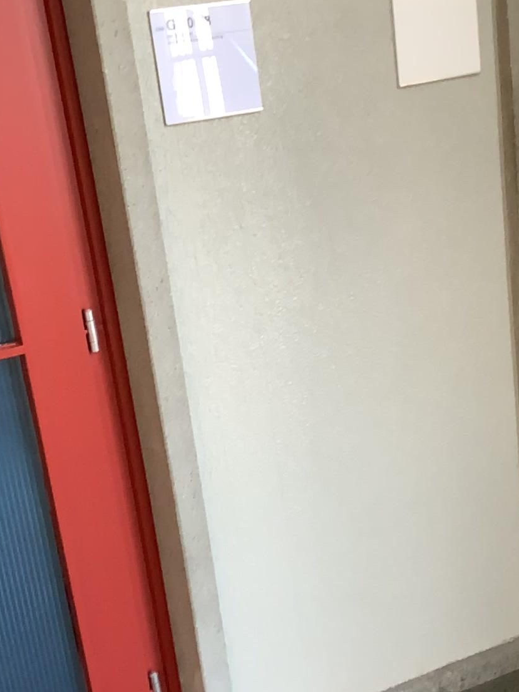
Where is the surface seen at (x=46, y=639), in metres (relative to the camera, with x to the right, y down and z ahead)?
(-0.47, 0.64, 2.17)

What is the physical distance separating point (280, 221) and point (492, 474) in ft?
2.87

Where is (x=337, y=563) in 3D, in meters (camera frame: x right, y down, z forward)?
(0.18, 0.52, 2.36)

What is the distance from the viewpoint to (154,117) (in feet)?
6.44

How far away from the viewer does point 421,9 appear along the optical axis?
2160 mm

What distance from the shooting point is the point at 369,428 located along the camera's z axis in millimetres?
2324

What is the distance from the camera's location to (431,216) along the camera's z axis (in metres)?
2.28

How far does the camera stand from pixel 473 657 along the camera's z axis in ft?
8.47

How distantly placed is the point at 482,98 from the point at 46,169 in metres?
1.00

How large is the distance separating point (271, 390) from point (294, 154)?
51 cm

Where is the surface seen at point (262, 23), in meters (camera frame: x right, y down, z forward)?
(0.00, -0.65, 2.03)

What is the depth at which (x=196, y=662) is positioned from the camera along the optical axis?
2.25 metres

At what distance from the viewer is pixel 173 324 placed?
2059 mm

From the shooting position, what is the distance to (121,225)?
78.1 inches

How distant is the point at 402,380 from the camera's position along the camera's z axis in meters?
2.34
